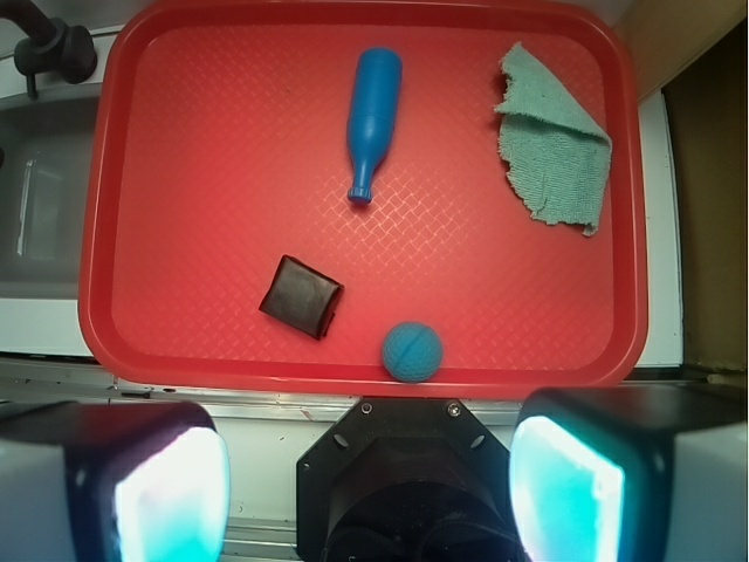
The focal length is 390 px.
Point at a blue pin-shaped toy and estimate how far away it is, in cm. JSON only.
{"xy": [375, 121], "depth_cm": 26.8}
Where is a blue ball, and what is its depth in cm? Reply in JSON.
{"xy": [412, 353], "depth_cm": 25.4}
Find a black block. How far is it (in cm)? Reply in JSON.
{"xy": [301, 296], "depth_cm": 25.9}
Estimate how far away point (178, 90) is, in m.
0.294
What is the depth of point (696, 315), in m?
0.279
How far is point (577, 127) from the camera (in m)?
0.279
